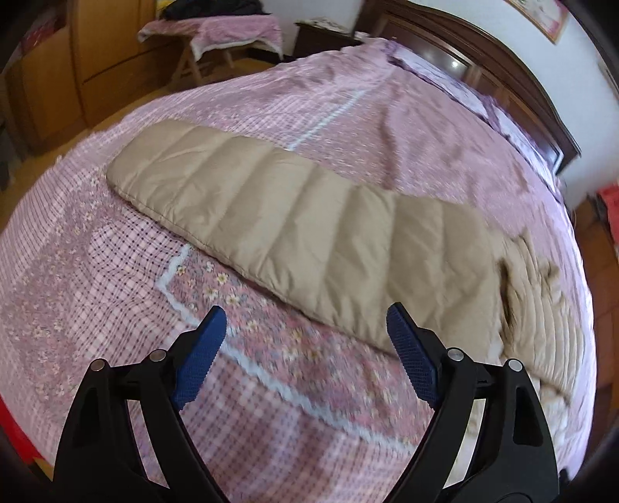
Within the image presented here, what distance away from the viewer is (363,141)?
1.005 ft

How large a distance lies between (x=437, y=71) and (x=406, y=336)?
5.134 ft

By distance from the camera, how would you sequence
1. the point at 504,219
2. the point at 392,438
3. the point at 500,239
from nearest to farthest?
1. the point at 392,438
2. the point at 500,239
3. the point at 504,219

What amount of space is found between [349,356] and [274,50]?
1.601 meters

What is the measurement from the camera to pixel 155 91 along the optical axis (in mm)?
1014

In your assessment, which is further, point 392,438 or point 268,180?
point 268,180

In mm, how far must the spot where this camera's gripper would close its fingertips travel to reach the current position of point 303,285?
28

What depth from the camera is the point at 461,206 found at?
18.5cm

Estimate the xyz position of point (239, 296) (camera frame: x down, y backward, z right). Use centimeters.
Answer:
(3.2, -15.4, -4.5)

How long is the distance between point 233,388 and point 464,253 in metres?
0.191

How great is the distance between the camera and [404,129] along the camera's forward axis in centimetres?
38.5

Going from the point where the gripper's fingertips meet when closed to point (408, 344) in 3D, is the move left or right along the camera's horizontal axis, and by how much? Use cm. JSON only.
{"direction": "right", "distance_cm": 4.1}

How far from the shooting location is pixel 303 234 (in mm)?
173

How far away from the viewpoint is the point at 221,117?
9.86 inches

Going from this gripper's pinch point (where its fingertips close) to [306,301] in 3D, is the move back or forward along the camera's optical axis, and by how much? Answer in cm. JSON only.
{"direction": "forward", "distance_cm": 2.3}

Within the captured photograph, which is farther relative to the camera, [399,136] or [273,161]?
[399,136]

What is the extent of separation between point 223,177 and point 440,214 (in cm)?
18.9

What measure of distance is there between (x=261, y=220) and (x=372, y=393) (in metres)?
0.148

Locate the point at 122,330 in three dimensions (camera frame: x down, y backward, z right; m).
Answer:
(0.055, -0.116, -0.124)

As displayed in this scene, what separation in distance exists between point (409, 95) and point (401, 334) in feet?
2.492

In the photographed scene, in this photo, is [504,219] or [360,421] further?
[504,219]

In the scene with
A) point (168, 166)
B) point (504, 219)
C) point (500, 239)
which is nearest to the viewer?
point (168, 166)

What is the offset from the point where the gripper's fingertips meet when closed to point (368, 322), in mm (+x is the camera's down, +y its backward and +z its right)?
(15, -21, 42)

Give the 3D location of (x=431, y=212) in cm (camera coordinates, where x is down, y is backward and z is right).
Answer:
(-3.2, -18.8, 11.1)

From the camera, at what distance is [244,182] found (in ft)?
0.591

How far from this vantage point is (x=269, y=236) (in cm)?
16.5

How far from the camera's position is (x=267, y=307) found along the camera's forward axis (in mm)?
155
